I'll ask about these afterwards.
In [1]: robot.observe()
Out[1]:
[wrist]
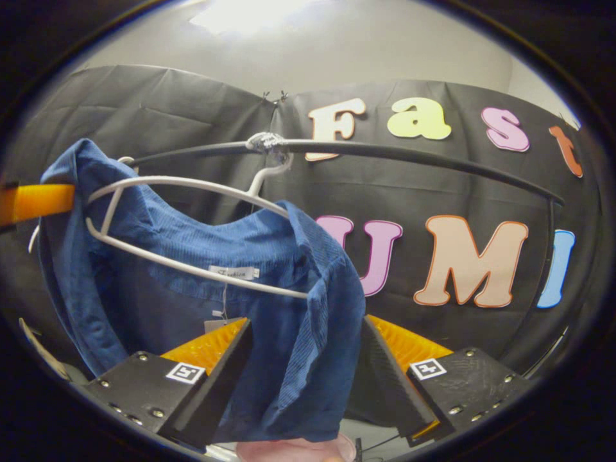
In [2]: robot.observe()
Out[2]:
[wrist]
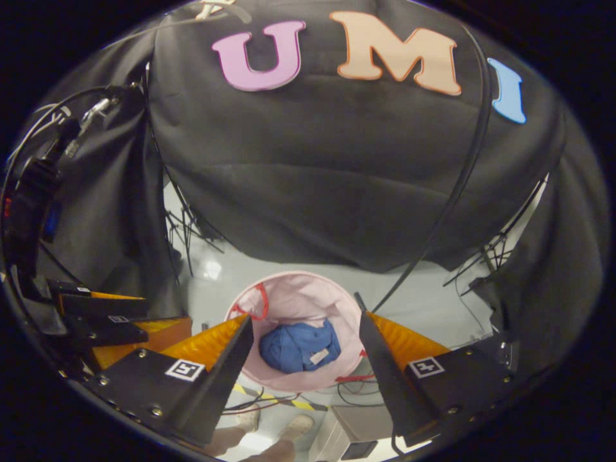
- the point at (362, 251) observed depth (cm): 90.1
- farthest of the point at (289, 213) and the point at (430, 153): point at (289, 213)
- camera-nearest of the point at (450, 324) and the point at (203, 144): point at (203, 144)
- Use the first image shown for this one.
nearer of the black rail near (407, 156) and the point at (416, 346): point at (416, 346)
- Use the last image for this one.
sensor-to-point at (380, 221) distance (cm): 73.6
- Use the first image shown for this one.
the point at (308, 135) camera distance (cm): 82.0
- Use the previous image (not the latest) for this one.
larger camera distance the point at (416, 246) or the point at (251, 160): point at (251, 160)
